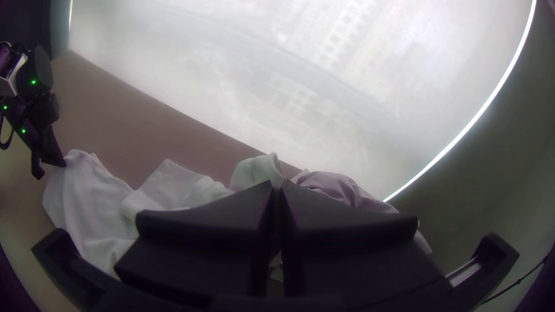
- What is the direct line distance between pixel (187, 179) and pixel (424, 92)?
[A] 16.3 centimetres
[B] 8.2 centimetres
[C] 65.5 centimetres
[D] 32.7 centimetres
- C
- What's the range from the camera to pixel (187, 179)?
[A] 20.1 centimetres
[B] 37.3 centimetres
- B
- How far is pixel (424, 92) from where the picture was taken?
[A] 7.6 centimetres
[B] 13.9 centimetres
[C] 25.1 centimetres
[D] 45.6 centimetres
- D
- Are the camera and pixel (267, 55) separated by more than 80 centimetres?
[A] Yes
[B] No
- B
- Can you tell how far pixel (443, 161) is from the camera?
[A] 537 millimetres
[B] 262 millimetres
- A
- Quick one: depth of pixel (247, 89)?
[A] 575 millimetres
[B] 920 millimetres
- A
